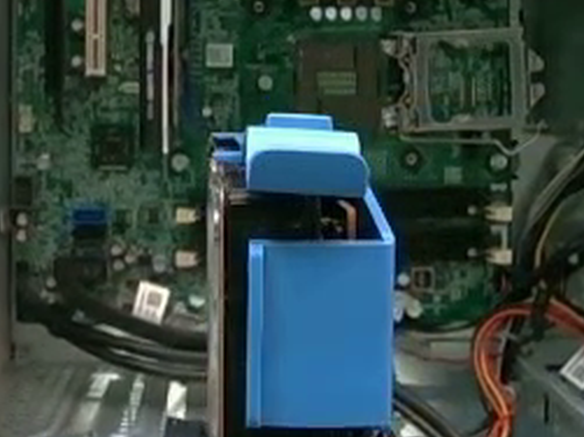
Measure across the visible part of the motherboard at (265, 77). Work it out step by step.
Real size ≈ 24.6 cm
Opposite edges: (15, 73), (530, 82)
Size in pixels = √((530 - 15)² + (82 - 73)²) = 515 px
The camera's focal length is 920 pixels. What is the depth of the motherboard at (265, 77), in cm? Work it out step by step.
Distance from the camera = focal length × real size / size in pixels = 920 × 24.6 / 515 = 43.9 cm
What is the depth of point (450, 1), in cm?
45.3
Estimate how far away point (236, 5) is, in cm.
45.3
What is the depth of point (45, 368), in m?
0.441
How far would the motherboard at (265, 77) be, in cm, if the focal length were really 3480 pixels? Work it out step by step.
Distance from the camera = focal length × real size / size in pixels = 3480 × 24.6 / 515 = 166.2 cm
